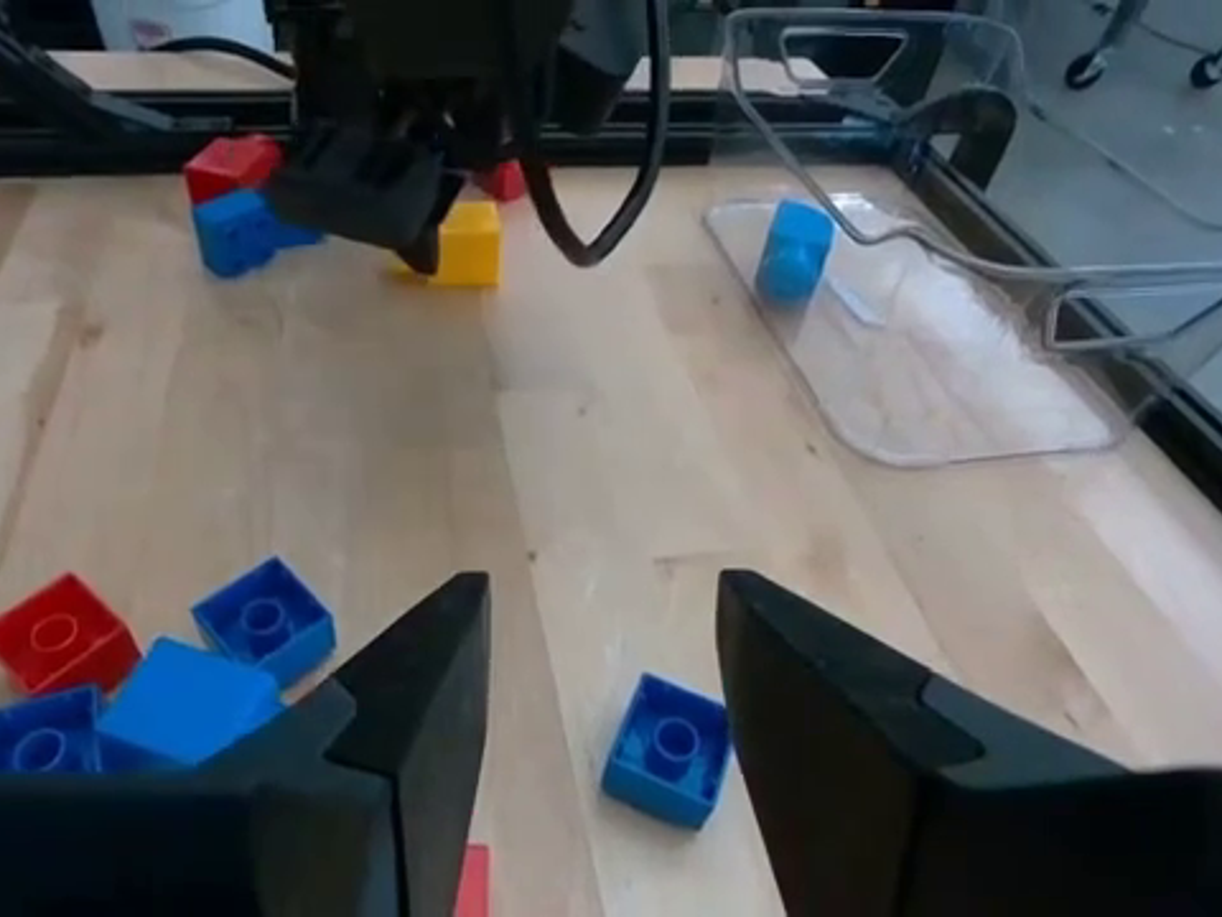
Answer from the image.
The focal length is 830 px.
Prompt: The small blue block at <668, 755> less wide than 0.01 meters? Return JSON.
Response: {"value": false}

Prompt: Looking at this photo, what's the depth of the small blue block at <668, 755>? Report lengths in metres. Return JSON.
Response: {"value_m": 0.235}

Prompt: Let me know the depth of the red block at <57, 640>. Report lengths in metres. Return JSON.
Response: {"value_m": 0.255}

